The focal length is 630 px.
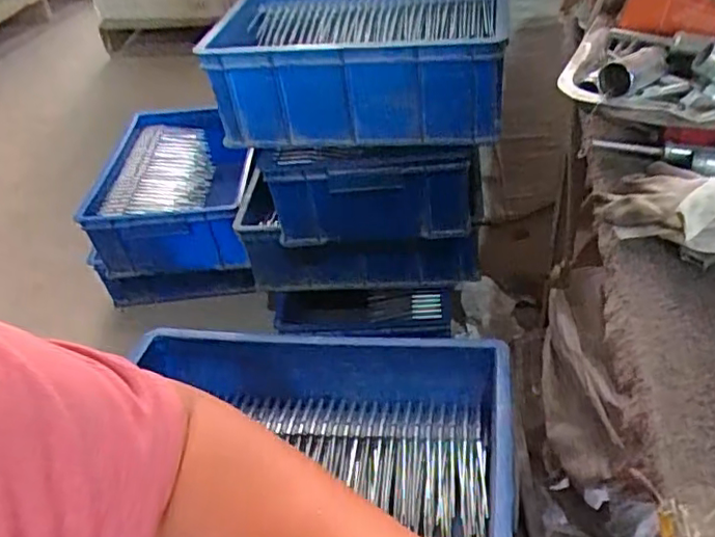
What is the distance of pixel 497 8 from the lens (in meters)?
1.00

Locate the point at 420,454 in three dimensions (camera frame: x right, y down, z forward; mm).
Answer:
(67, 195, 660)

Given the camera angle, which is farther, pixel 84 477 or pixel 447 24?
pixel 447 24

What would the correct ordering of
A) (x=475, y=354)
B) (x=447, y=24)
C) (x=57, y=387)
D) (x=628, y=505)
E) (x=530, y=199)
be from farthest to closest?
1. (x=530, y=199)
2. (x=447, y=24)
3. (x=628, y=505)
4. (x=475, y=354)
5. (x=57, y=387)

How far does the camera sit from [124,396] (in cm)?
30.7

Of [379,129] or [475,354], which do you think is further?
[379,129]

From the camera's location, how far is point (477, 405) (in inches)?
26.55

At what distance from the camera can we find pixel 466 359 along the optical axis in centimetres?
65.8

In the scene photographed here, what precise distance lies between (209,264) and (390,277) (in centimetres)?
34.1

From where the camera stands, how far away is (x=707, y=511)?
29.8cm

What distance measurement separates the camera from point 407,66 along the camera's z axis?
0.81 m

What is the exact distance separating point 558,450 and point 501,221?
66.1 centimetres

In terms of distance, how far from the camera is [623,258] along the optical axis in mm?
445

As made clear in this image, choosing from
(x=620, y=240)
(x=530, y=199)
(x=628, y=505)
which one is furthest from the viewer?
(x=530, y=199)

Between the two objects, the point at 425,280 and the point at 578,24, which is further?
the point at 425,280

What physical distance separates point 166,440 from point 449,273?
79.4 cm

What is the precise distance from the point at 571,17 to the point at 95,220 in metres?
0.84

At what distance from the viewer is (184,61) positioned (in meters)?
1.93

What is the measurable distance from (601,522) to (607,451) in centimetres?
16.4

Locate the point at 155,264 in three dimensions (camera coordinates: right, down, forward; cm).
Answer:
(-37.5, -0.7, 119.6)

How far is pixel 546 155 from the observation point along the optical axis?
134.7 cm

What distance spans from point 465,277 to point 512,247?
425 mm

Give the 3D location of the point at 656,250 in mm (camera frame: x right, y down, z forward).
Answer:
(214, -13, 445)
